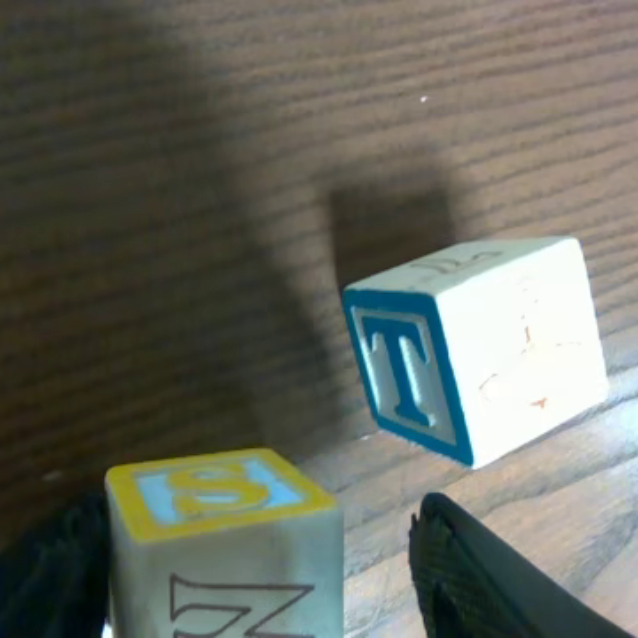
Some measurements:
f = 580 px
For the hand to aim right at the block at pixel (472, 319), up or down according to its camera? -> up
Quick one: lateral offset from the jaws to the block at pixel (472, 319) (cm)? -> 3.4 to the right
